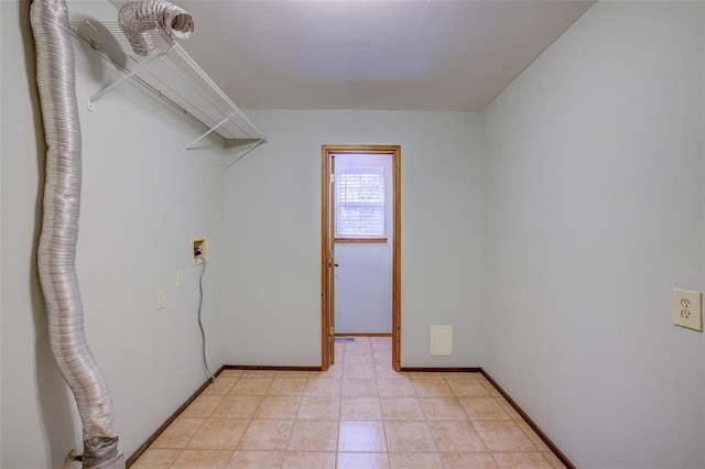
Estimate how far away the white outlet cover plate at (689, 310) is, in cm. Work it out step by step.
Edge pixels: (687, 289), (687, 329)
Real span ≈ 13.6 cm
Span in the image = 329 - 289 = 40 px
Focal length ≈ 290 px
Distance from the camera = focal length × real span / span in the image = 290 × 13.6 / 40 = 98.6 cm
